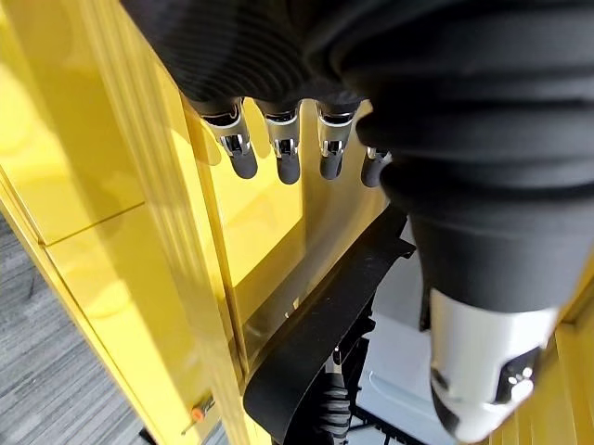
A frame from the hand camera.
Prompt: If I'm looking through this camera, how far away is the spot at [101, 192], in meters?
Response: That's 0.403 m.

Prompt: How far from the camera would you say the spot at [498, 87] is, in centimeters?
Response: It's about 4.1 cm away.

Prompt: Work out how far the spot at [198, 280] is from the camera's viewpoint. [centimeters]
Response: I'd estimate 17.6 cm.

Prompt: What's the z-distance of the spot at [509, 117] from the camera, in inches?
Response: Looks like 1.7 in.

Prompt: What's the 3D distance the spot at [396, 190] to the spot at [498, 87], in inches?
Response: Somewhere around 1.0 in.

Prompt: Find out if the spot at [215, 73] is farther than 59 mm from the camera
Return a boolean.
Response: true

